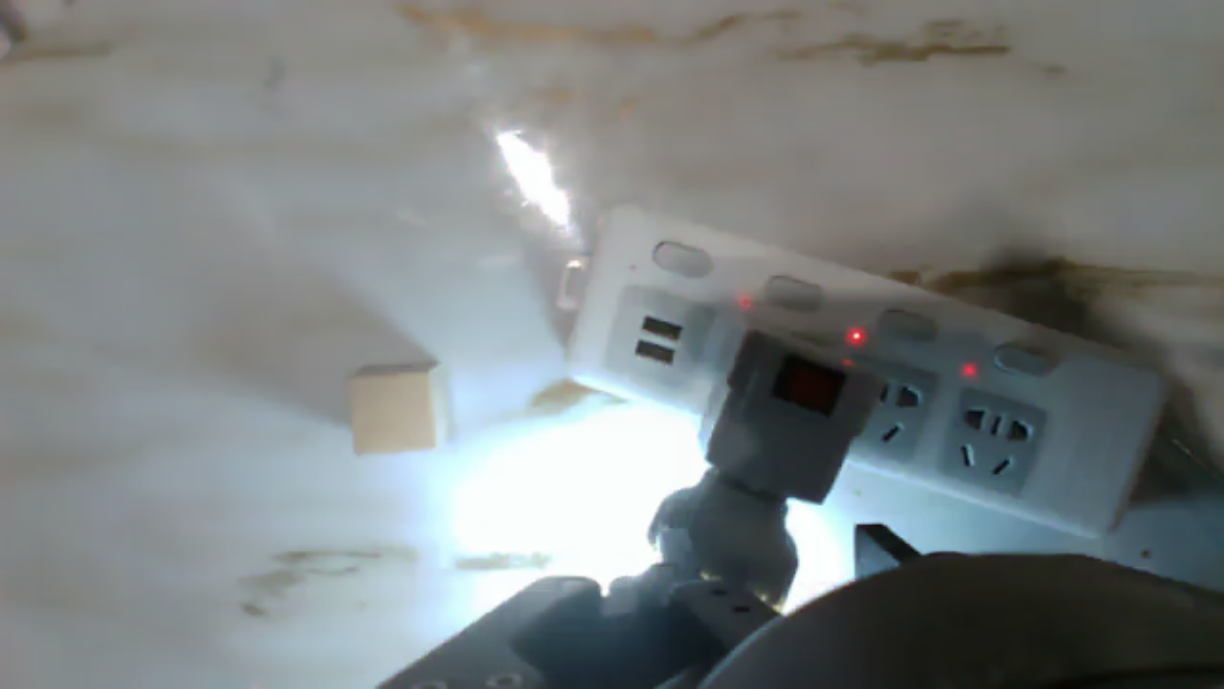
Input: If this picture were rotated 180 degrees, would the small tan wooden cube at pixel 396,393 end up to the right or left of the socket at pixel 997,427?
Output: right
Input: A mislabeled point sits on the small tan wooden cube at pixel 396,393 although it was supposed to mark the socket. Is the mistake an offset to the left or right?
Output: left
